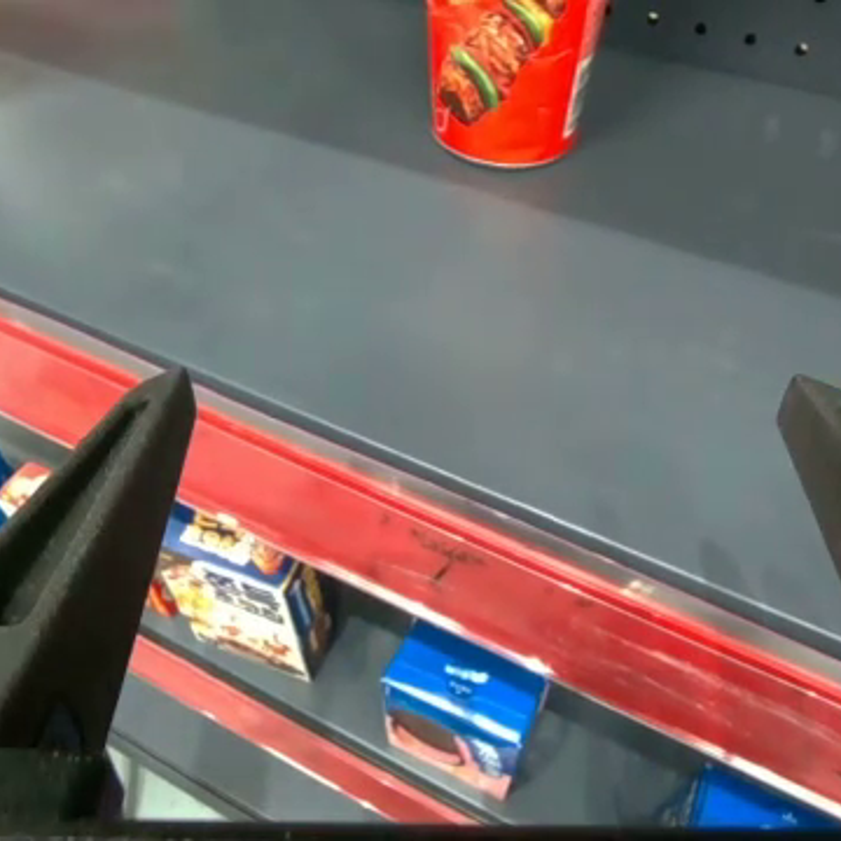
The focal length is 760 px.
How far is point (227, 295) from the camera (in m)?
0.28
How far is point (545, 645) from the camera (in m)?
0.23
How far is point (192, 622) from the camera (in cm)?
57.7
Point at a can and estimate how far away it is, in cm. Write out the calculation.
Pixel: (512, 45)
Opposite edges: (431, 84), (585, 84)
Size in pixels = 585 - 431 = 154 px
Actual size: about 6.3 cm
Distance = focal length * actual size / size in pixels = 760 * 6.3 / 154 = 31.1 cm
